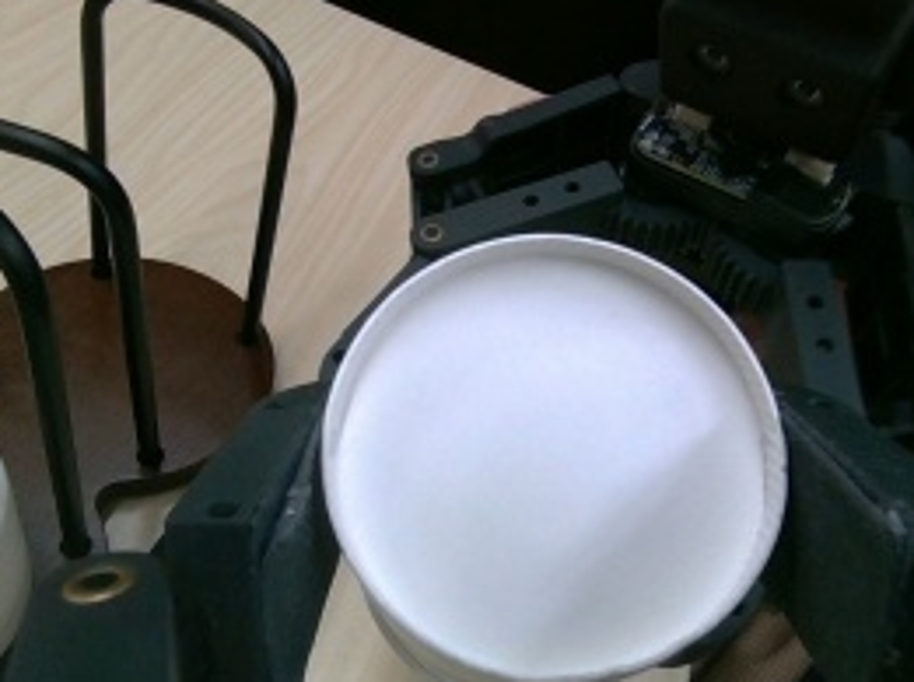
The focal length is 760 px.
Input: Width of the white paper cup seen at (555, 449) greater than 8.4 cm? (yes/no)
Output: no
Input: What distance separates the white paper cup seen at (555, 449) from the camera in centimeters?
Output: 8.3 cm
